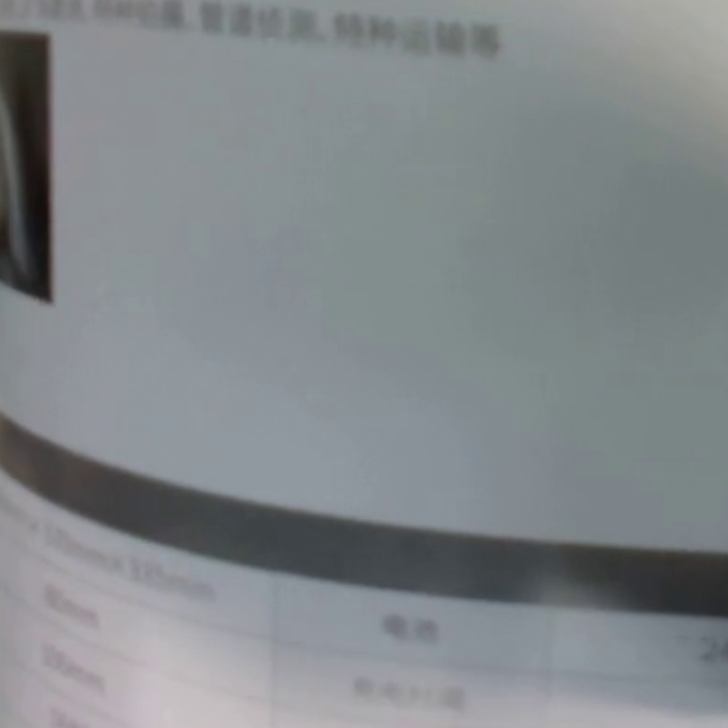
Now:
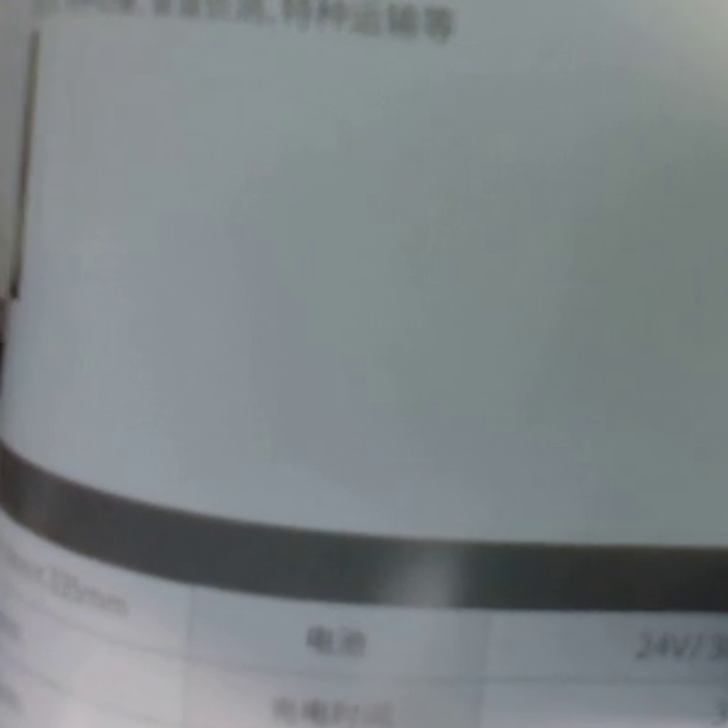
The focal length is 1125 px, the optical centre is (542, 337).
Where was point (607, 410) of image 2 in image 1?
[340, 264]
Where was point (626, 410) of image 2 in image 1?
[357, 263]
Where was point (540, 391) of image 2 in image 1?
[272, 251]
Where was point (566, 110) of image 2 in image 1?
out of view
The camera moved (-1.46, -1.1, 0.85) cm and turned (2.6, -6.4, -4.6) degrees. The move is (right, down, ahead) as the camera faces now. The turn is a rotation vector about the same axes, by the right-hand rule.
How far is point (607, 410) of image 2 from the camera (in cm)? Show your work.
Same point in image 1: (340, 264)
Lens distortion: small
Corrected for the turn = (340, 264) rotated by (-2.6, 6.4, 4.6) degrees = (472, 305)
Parallax in x = 472 - 607 = -135 px
Pixels from centre = 472 - 542 = -70 px
Depth = (focal length * move right - pixels from centre * move ahead) / parallax = (1125 * (-1.46) - (-70) * 0.85) / (-135) = (-1642.5 - (-59.5)) / (-135) = -1583 / (-135) = 11.7 cm
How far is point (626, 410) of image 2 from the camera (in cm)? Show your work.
Same point in image 1: (357, 263)
Lens distortion: small
Corrected for the turn = (357, 263) rotated by (-2.6, 6.4, 4.6) degrees = (489, 305)
Parallax in x = 489 - 626 = -137 px
Pixels from centre = 489 - 542 = -53 px
Depth = (focal length * move right - pixels from centre * move ahead) / parallax = (1125 * (-1.46) - (-53) * 0.85) / (-137) = (-1642.5 - (-45.05)) / (-137) = -1597.45 / (-137) = 11.7 cm
